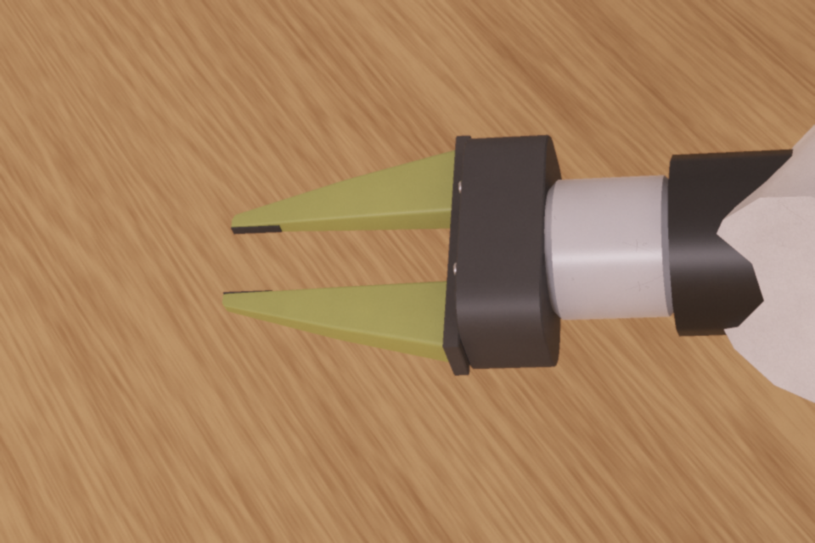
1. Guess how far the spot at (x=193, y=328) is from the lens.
39.5 inches
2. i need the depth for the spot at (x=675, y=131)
45.0 inches
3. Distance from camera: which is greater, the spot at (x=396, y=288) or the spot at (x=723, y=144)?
the spot at (x=723, y=144)
